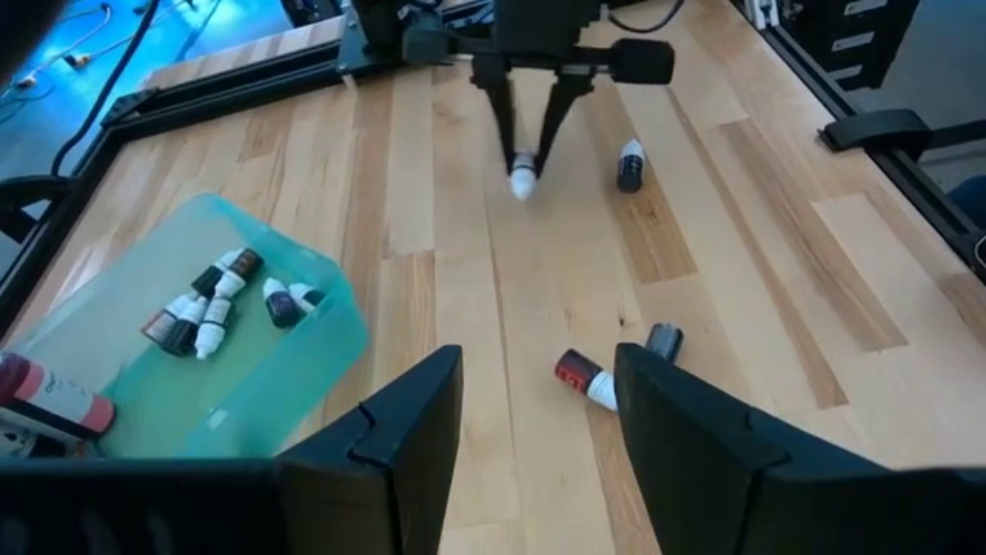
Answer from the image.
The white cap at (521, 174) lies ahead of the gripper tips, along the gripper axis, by 281mm.
